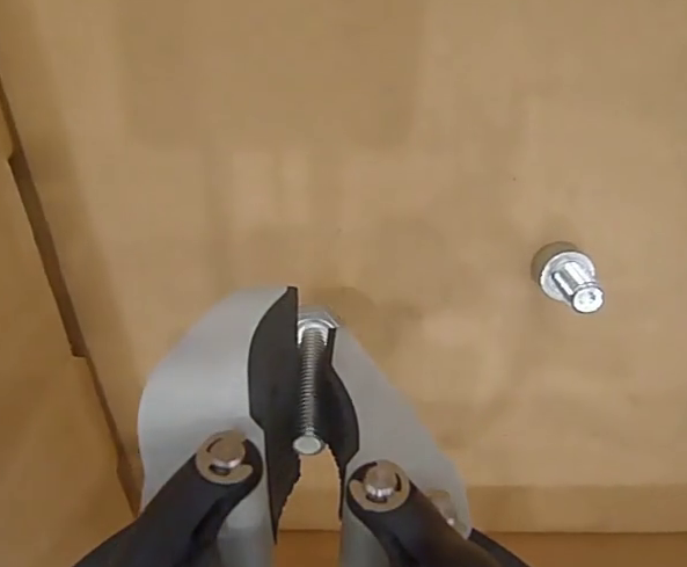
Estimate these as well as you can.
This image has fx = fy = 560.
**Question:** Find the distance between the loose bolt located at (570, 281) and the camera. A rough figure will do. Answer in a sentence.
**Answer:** The depth is 13 centimetres.

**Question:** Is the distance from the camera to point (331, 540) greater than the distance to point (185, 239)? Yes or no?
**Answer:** yes

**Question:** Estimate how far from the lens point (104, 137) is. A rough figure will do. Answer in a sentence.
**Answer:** The depth is 14 centimetres.

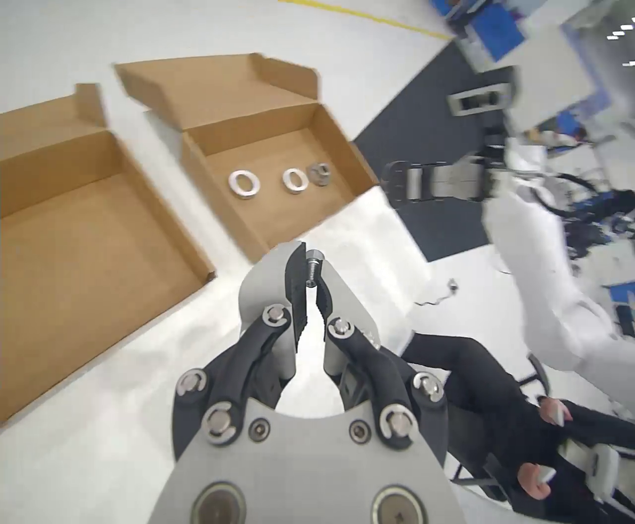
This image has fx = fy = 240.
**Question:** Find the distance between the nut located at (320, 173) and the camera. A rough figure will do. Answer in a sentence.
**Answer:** The depth is 50 centimetres.

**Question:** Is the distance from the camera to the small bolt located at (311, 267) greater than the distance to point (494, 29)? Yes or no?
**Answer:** no

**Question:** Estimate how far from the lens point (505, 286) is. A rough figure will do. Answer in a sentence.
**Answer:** The depth is 255 centimetres.

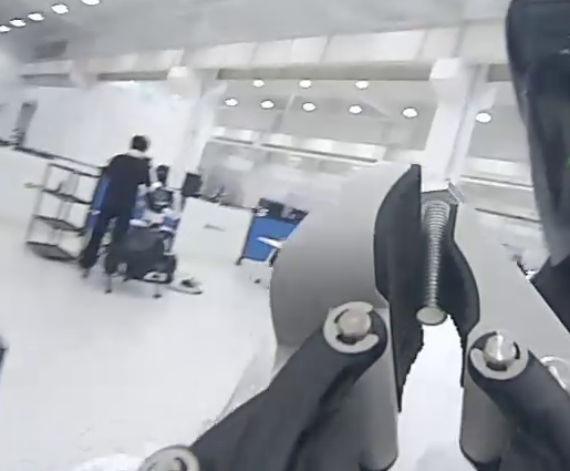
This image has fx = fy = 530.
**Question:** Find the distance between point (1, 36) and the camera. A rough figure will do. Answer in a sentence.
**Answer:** The depth is 809 centimetres.

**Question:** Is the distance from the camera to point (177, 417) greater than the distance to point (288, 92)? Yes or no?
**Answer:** no

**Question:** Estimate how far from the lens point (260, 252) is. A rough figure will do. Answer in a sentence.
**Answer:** The depth is 749 centimetres.

